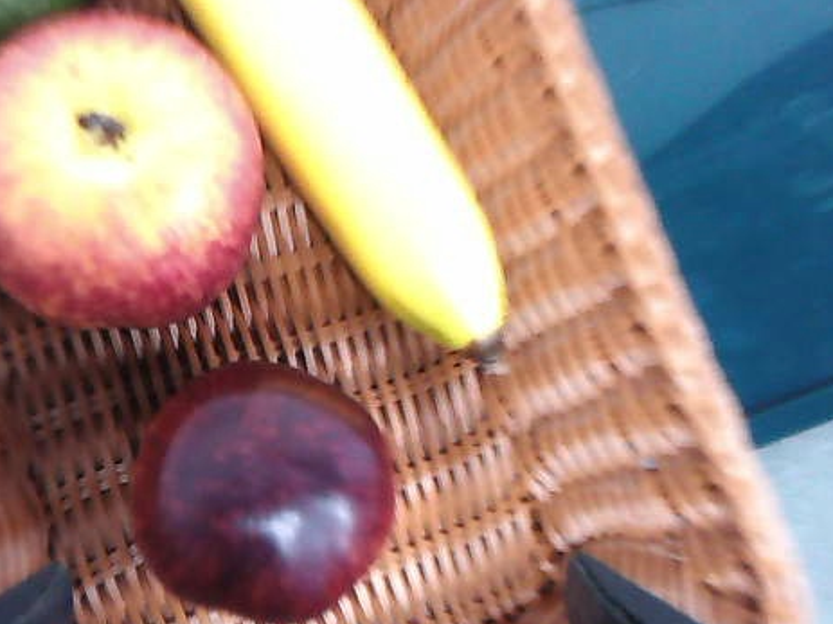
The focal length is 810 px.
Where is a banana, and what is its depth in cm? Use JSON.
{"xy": [337, 124], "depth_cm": 20.2}
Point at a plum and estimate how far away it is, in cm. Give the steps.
Position in the image: (265, 490)
Endpoints: (137, 458), (391, 525)
Span in pixels = sqrt((391 - 137)^2 + (525 - 458)^2) = 263 px
True span ≈ 5.9 cm
Distance from the camera = focal length * true span / span in pixels = 810 * 5.9 / 263 = 18.2 cm
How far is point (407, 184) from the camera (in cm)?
20.1
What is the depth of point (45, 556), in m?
0.212
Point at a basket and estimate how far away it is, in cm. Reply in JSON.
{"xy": [634, 421], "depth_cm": 20.3}
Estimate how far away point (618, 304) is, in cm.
19.9
